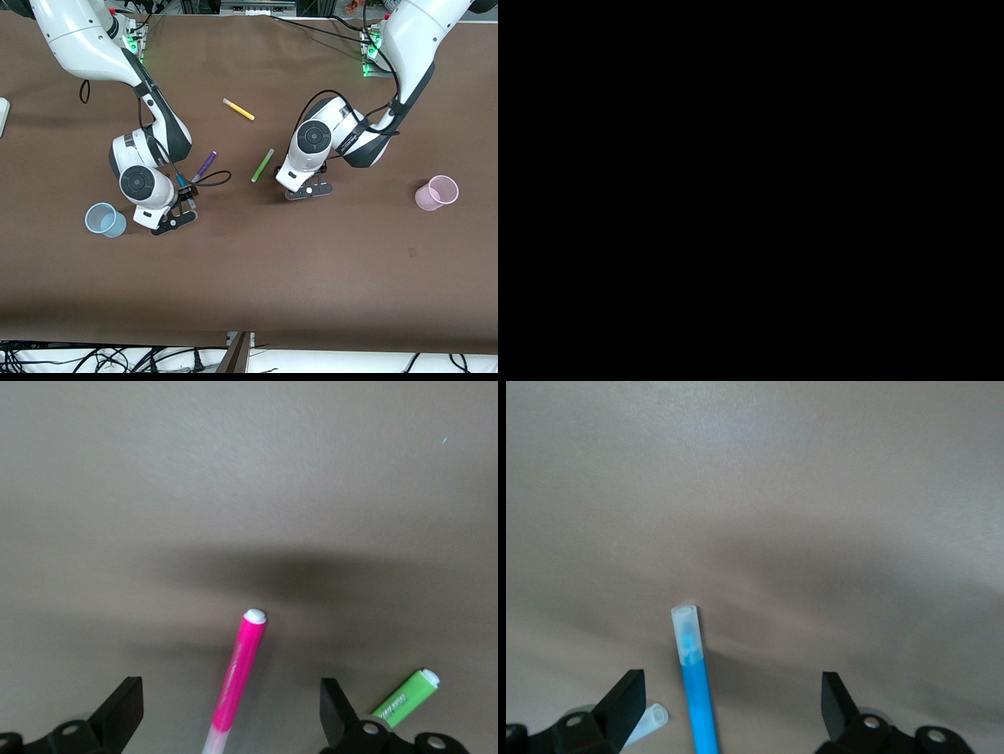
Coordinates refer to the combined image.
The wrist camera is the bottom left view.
Question: Tell me the distance between the camera and the spot at (206, 654). (in mm) Roughly is fine.
Answer: 219 millimetres

Question: what is distance of the pink marker @ (235, 678) to the camera
(in mm) Roughly is fine.
Answer: 212 millimetres

Question: Along the viewing direction, how far away is the spot at (331, 610), in mm? Roughly is fine.
Answer: 207 millimetres

Question: What's the depth to the spot at (82, 477), in mm? Roughly is fine.
Answer: 193 millimetres

Question: As seen in the photo, which lies farther from the camera: the spot at (192, 460) or the spot at (160, 698)?
Answer: the spot at (160, 698)

Question: Measure the straight-line distance from the pink marker @ (235, 678) to the spot at (119, 467). (in mm) Roughly is fine.
Answer: 161 millimetres

